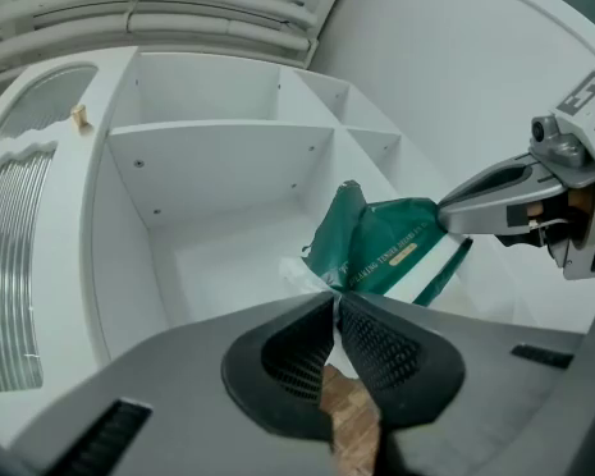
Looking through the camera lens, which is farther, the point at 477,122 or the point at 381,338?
the point at 477,122

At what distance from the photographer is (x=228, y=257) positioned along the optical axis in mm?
419

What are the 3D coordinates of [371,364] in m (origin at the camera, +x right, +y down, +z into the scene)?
(0.035, 0.067, 0.090)

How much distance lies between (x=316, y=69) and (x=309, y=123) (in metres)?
1.175

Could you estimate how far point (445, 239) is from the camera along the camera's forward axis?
0.442ft

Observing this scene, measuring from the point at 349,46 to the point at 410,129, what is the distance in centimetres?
66.6

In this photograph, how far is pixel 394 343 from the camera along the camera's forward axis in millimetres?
70

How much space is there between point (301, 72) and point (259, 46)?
2.275 feet

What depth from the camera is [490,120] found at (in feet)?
1.288

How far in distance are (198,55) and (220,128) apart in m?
0.318

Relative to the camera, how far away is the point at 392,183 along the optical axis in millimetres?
561

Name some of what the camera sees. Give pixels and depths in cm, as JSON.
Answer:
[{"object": "pack", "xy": [380, 247], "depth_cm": 13.6}]

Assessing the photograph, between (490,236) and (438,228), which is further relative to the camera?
(490,236)

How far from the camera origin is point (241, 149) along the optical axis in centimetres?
30.4

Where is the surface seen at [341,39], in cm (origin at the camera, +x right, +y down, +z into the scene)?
(20.7, -119.8, 77.6)

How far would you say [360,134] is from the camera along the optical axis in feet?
1.308

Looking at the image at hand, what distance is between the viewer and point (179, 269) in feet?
1.231
